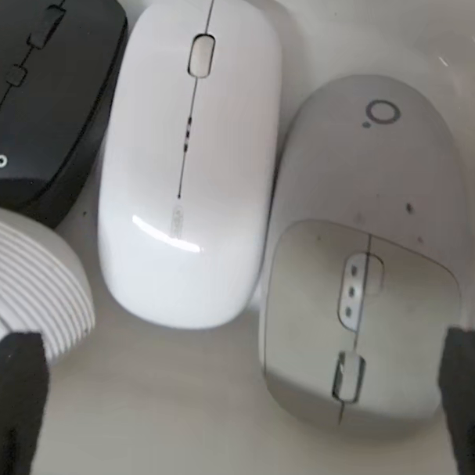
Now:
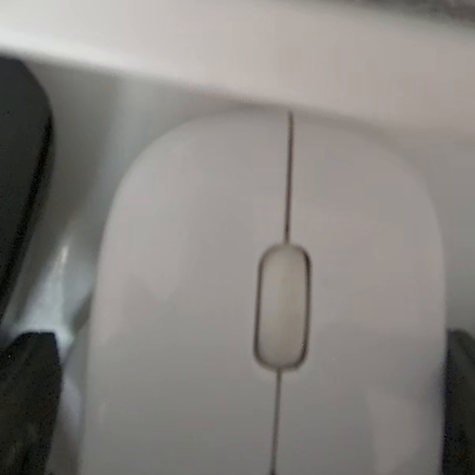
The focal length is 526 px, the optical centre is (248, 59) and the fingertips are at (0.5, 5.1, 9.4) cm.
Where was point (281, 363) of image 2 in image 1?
[198, 75]
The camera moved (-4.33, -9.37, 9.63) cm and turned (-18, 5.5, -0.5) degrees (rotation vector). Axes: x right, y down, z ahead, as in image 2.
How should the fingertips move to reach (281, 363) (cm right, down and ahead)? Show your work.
Match in image 1: (198, 75)
Lens distortion: small
With the camera's turn undone = (198, 75) rotated by (18, -5.5, 0.5) degrees = (143, -96)
Shift in y = -96 - 363 = -459 px
Pixels from centre = -96 - 59 = -155 px
Depth = (focal length * move down - pixels from centre * move ahead) / shift = (526 * (-9.37) - (-155) * 9.63) / (-459) = (-4928.62 - (-1492.65)) / (-459) = -3435.97 / (-459) = 7.5 cm
Right of the camera ≈ 0.5 cm
Down from the camera ≈ 4.0 cm
From the fingertips = (right, down, depth) - fingertips = (0.5, 4.0, 7.5) - (0.5, 5.1, 9.4) = (0.0, -1.1, -1.9) cm
Between the fingers? no
